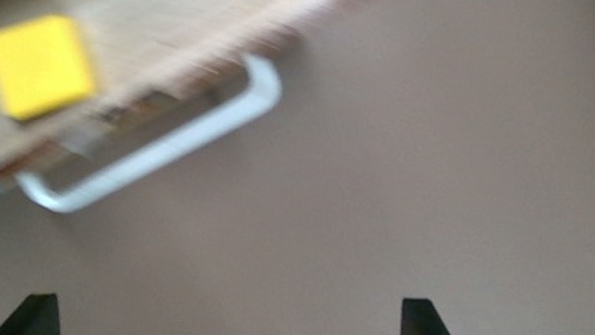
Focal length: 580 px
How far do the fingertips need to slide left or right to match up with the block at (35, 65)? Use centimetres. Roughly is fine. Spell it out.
Twelve centimetres to the left

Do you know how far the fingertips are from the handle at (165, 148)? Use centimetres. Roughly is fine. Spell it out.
Twenty-one centimetres

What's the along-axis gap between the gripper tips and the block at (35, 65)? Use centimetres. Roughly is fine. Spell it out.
Seventeen centimetres

